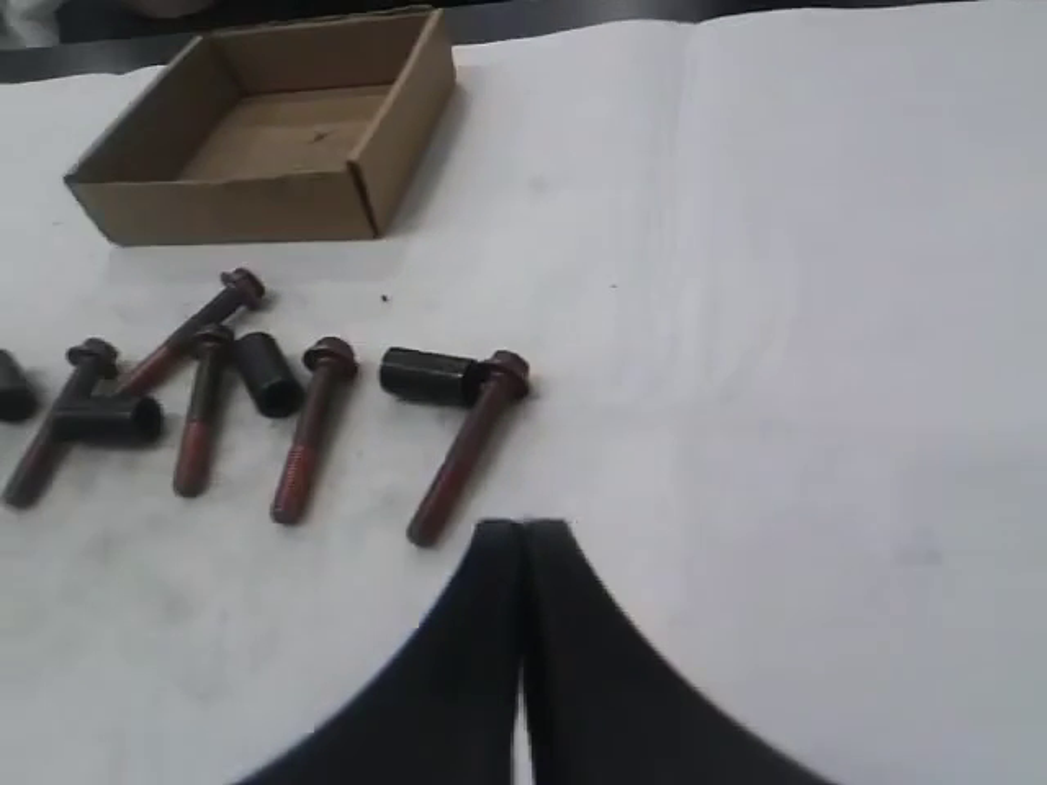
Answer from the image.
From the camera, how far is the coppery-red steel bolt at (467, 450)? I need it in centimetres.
around 26.3 centimetres
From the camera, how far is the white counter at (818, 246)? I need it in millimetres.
around 317 millimetres
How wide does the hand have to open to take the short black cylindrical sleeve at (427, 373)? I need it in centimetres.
around 1.7 centimetres
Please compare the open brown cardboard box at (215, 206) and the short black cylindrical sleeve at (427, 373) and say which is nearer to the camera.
the short black cylindrical sleeve
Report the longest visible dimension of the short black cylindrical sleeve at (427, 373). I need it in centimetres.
around 3.7 centimetres
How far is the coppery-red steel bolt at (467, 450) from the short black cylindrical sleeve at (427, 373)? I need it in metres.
around 0.035 metres
